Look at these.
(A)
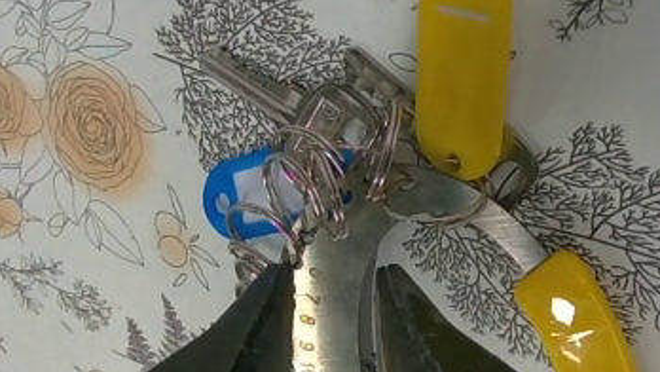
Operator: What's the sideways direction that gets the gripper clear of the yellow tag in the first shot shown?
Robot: Left.
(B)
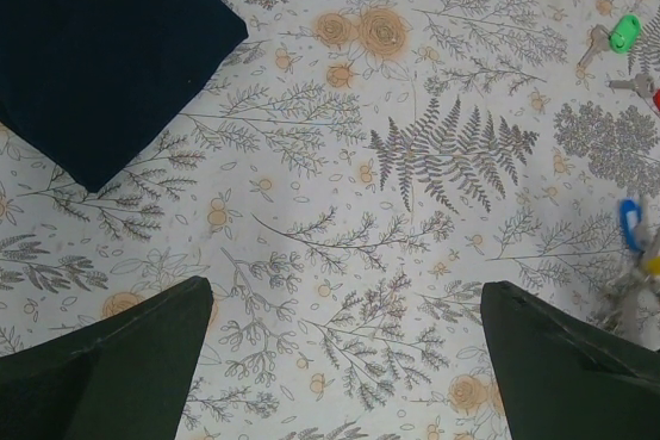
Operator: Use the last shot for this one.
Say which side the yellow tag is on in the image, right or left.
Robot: Right.
